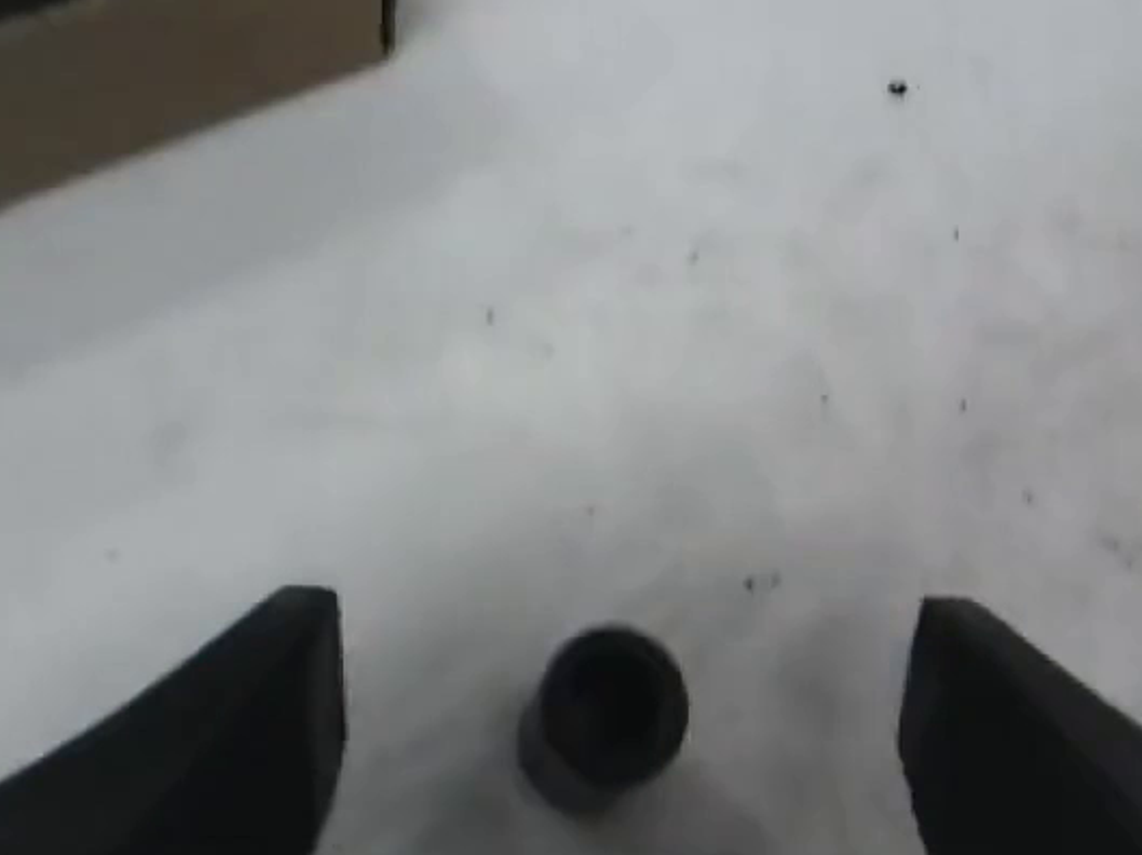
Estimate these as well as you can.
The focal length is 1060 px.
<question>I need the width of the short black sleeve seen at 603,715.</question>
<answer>Approx. 1.7 cm.</answer>
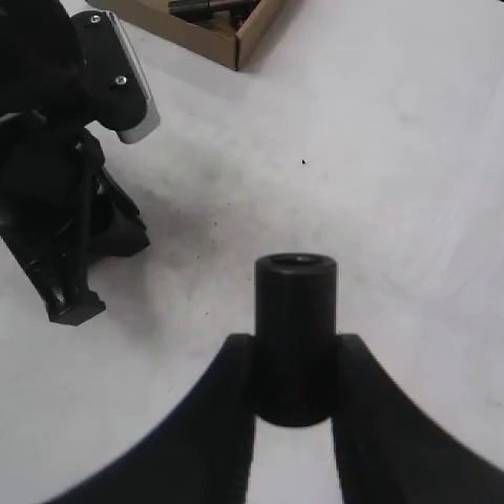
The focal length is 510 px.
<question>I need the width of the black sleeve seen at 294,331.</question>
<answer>Approx. 1.7 cm.</answer>
